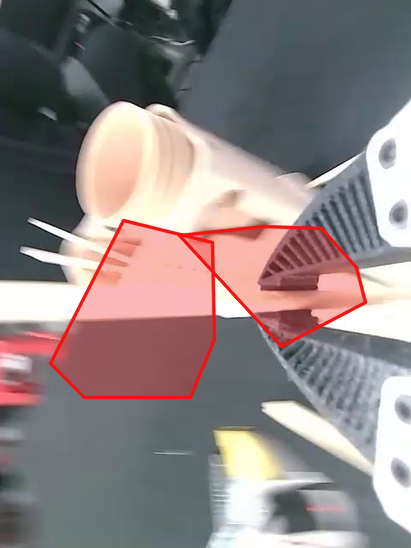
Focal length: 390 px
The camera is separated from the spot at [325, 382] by 3.7 inches.
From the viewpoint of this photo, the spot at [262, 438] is 13.9 inches away.
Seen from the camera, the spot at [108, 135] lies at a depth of 10.2 inches.
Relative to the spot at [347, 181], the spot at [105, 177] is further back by 7.0 inches.
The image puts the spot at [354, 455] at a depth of 12.0 inches.
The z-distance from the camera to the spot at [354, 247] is 3.6 inches.
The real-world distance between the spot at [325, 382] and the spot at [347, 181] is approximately 1.9 inches.
